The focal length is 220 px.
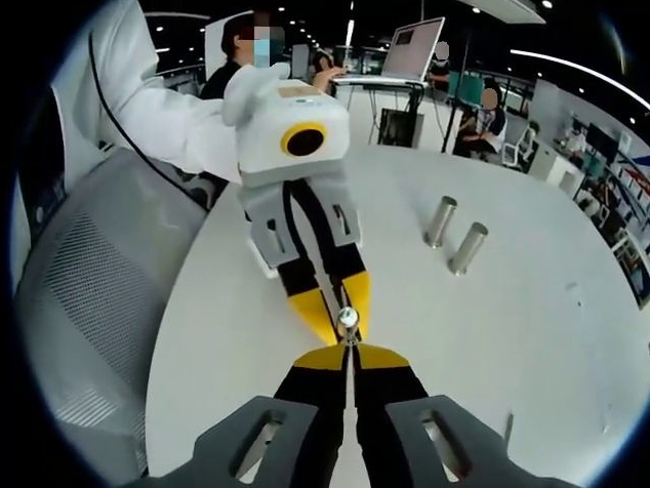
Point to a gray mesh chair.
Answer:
(91, 294)

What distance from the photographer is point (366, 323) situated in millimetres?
138

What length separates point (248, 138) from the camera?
0.108m

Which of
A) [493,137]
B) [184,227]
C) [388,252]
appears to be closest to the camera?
[388,252]

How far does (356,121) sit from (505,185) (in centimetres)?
161.5

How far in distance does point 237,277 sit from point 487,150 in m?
2.411

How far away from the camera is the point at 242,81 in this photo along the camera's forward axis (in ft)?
0.305

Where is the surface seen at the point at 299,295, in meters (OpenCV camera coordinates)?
(-0.016, 0.032, 0.132)

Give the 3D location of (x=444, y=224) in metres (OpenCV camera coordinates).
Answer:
(0.135, -0.023, 0.220)

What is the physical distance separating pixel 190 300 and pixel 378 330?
7.58 inches

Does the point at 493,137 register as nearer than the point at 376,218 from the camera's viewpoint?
No

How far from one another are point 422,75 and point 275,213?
585 mm

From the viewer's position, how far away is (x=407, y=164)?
40.9cm

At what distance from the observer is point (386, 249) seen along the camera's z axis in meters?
0.242

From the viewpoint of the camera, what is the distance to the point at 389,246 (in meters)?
0.245

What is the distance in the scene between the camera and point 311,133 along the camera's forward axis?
0.360 feet

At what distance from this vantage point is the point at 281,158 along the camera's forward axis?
123mm
